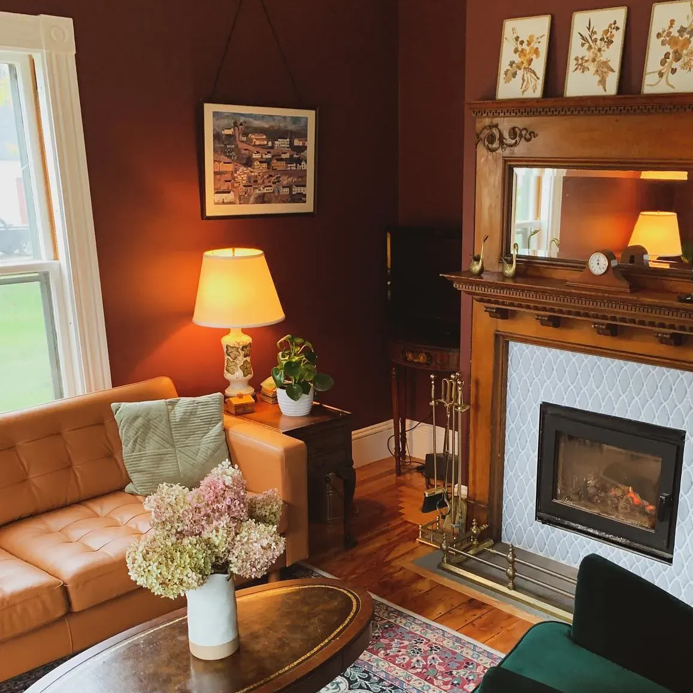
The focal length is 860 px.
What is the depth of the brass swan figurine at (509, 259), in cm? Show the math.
Endpoints: (513, 243), (511, 278)
Actual span ≈ 15.1 cm
Span in pixels = √((513 - 511)² + (278 - 243)²) = 35 px
Distance from the camera = focal length · actual span / span in pixels = 860 · 15.1 / 35 = 371.0 cm
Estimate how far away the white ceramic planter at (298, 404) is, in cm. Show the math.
Endpoints: (277, 402), (313, 402)
Actual span ≈ 17.0 cm
Span in pixels = 313 - 277 = 36 px
Distance from the camera = focal length · actual span / span in pixels = 860 · 17.0 / 36 = 406.1 cm
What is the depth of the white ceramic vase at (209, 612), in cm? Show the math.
Endpoints: (210, 574), (216, 660)
Actual span ≈ 23.7 cm
Span in pixels = √((216 - 210)² + (660 - 574)²) = 86 px
Distance from the camera = focal length · actual span / span in pixels = 860 · 23.7 / 86 = 237.0 cm
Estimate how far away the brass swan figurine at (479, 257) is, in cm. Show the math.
Endpoints: (484, 236), (479, 275)
Actual span ≈ 17.5 cm
Span in pixels = √((484 - 479)² + (275 - 236)²) = 39 px
Distance from the camera = focal length · actual span / span in pixels = 860 · 17.5 / 39 = 385.9 cm
